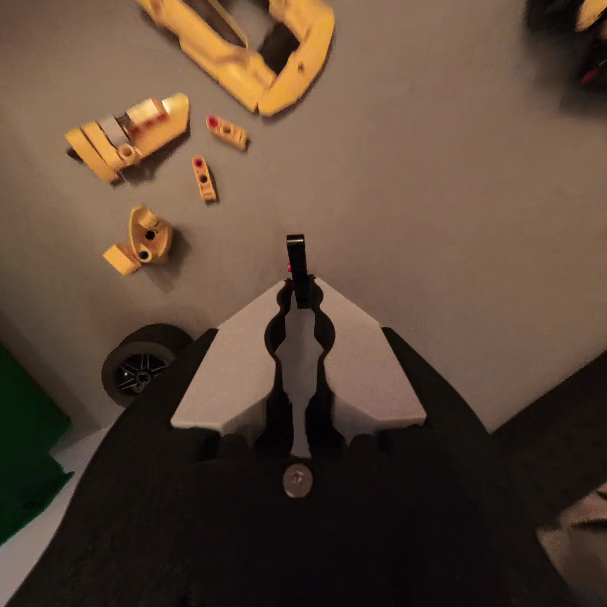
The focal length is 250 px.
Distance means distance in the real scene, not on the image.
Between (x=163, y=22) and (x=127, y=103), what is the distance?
0.043 metres

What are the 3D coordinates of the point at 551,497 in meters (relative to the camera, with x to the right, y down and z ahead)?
(0.217, 0.170, 0.222)

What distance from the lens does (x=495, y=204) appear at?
0.187 meters

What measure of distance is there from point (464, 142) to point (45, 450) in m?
0.319

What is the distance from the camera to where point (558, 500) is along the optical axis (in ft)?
0.735

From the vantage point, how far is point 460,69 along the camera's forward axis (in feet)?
0.546

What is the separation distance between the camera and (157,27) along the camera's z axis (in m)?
0.137

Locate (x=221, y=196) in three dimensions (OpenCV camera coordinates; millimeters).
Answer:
(-51, -66, 157)

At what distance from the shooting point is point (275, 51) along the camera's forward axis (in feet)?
0.469

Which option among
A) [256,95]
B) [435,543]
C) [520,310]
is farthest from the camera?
[520,310]

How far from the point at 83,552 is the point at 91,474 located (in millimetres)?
15

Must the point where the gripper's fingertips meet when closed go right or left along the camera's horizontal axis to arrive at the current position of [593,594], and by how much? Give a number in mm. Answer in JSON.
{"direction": "right", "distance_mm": 255}

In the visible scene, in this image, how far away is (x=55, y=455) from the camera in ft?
0.549

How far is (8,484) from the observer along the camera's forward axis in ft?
0.379

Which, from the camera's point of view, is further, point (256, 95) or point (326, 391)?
point (256, 95)

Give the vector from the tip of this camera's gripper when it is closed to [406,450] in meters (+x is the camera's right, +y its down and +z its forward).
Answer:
(0.024, 0.048, -0.094)

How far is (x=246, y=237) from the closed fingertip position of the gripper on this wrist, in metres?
0.047

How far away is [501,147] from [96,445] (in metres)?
0.347

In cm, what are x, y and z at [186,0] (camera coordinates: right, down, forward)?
(-5.7, -14.8, 12.5)

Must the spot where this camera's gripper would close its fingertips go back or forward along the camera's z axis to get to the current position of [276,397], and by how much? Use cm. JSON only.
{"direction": "back", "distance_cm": 8.0}

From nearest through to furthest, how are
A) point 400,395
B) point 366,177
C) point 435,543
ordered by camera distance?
point 435,543, point 400,395, point 366,177

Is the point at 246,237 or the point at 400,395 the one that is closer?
the point at 400,395

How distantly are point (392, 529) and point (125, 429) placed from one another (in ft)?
0.203

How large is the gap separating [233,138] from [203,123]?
0.067 ft

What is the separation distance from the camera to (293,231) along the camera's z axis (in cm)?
16.7

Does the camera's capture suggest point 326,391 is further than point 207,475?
Yes

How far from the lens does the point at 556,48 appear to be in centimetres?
17.4
